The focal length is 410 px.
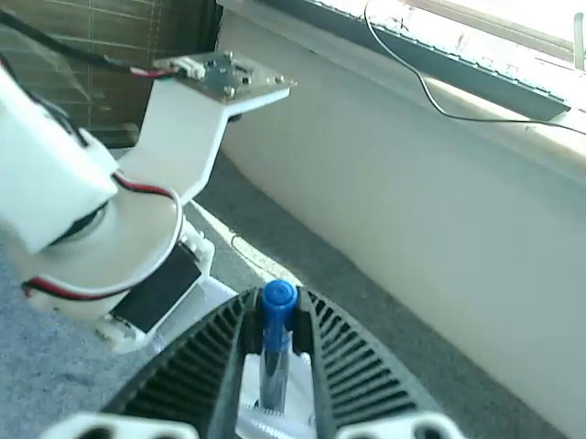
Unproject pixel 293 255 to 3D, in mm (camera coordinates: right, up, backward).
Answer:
(-14, -48, -553)

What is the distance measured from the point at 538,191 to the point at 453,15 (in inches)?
22.35

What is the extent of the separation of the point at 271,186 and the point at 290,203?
0.157 feet

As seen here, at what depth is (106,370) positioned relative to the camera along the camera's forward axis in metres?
0.351

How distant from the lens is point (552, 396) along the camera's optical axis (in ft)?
1.407

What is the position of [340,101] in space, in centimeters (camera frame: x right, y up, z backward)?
(4.6, 15.2, -52.5)

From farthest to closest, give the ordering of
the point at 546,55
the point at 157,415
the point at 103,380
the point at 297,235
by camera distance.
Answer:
the point at 546,55, the point at 297,235, the point at 103,380, the point at 157,415

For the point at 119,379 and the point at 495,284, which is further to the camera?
the point at 495,284

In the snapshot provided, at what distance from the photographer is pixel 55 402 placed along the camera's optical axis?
31.8 centimetres

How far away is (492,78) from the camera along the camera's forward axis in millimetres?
377

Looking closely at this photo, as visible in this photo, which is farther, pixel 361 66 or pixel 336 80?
pixel 336 80

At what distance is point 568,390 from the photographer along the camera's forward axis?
16.39 inches

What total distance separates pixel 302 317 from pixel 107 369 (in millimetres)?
303

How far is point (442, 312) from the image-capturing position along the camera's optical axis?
49.6 centimetres

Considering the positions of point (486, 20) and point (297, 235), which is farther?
point (486, 20)

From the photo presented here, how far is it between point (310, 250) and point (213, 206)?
6.13 inches

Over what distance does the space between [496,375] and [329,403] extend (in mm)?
459

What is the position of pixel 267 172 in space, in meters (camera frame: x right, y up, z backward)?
(-0.057, 0.076, -0.656)

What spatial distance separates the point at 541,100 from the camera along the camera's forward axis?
358mm

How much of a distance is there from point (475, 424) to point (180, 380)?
411 millimetres

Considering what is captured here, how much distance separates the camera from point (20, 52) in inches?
21.33

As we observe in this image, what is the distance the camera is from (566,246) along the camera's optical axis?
386 mm

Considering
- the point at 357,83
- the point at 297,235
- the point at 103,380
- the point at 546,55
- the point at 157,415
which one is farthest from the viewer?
the point at 546,55
